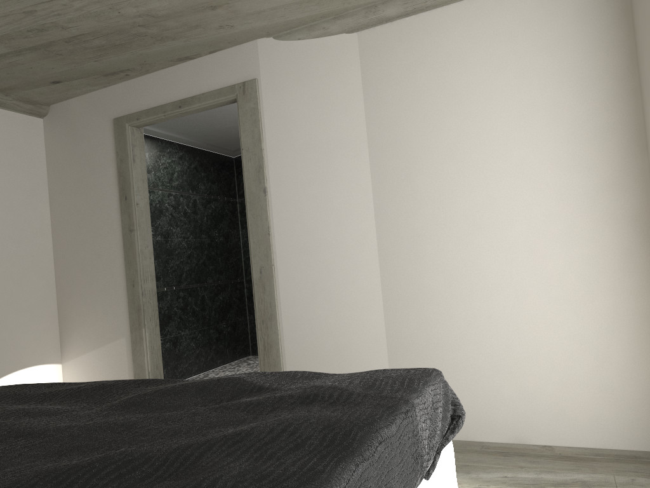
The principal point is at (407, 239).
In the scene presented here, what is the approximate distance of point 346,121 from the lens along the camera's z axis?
3731 millimetres

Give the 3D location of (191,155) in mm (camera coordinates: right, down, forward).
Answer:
(-2706, -1046, 6925)

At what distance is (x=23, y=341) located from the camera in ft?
14.9

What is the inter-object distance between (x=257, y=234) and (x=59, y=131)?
236 cm

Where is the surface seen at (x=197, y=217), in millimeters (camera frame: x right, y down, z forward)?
(-2627, -277, 6923)

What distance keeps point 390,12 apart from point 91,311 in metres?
3.48

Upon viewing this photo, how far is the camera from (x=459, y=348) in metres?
3.44

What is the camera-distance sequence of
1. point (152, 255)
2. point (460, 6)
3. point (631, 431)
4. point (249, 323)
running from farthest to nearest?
1. point (249, 323)
2. point (152, 255)
3. point (460, 6)
4. point (631, 431)

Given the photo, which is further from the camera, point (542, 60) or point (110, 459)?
point (542, 60)

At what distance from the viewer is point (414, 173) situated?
355 cm

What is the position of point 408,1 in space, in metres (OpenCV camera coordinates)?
(0.00, -1.48, 3.45)

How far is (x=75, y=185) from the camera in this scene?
4756mm

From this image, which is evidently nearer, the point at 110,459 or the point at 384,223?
the point at 110,459

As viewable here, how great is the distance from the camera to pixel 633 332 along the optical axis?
301 cm

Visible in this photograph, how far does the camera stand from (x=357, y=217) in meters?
3.71

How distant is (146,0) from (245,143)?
1070mm

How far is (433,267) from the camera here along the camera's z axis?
350cm

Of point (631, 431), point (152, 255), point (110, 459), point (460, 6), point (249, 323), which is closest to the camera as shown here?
point (110, 459)

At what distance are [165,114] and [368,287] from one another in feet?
7.05

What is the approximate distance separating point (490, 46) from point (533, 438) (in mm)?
2335

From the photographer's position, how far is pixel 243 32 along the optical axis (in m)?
3.77

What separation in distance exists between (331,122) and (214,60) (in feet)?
3.56

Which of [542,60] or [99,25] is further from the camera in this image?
[99,25]
